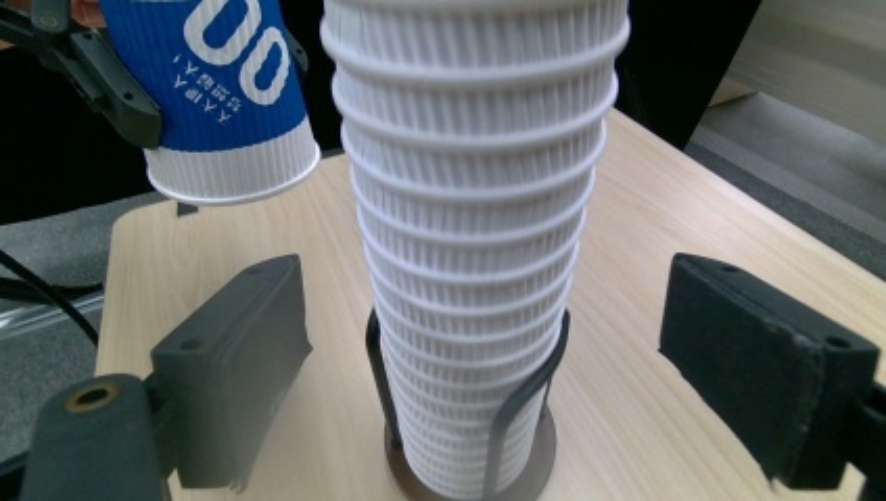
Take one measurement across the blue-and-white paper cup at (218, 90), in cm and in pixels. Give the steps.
Actual size ≈ 5.2 cm
Opposite edges: (162, 106), (295, 69)
Size in the image = √((295 - 162)² + (106 - 69)²) = 138 px
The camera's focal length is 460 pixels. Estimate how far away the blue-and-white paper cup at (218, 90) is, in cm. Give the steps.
Depth = focal length × actual size / size in the image = 460 × 5.2 / 138 = 17.3 cm
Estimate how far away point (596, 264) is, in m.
0.397
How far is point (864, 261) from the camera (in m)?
1.281
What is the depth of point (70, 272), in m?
1.333
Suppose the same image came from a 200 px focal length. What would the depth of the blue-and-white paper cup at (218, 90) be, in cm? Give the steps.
Depth = focal length × actual size / size in the image = 200 × 5.2 / 138 = 7.5 cm
